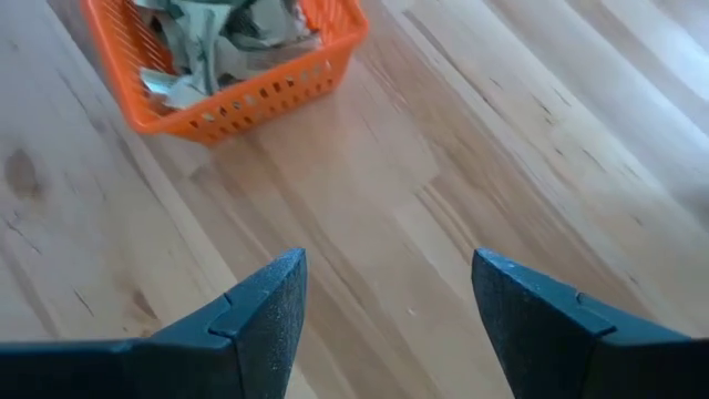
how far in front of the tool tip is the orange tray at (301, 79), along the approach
Approximately 3.8 in.
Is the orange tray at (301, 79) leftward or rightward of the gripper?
Looks like left.
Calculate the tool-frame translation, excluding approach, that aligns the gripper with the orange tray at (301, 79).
You'd move 1.6 in left and 1.9 in up.
